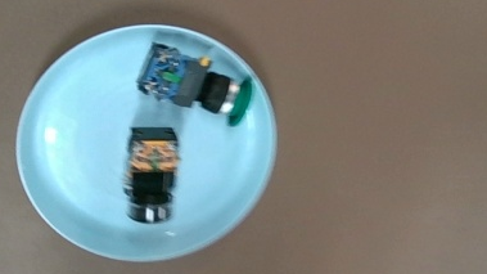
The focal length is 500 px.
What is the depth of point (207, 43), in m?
0.356
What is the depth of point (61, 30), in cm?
33.8
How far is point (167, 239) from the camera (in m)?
0.408
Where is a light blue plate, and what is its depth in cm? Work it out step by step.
Position in the image: (81, 109)
Edge pixels: (17, 142), (275, 142)
Size in the image = 275 - 17 = 258 px
Physical size ≈ 18.5 cm
Depth = focal length * physical size / size in the image = 500 * 18.5 / 258 = 35.9 cm
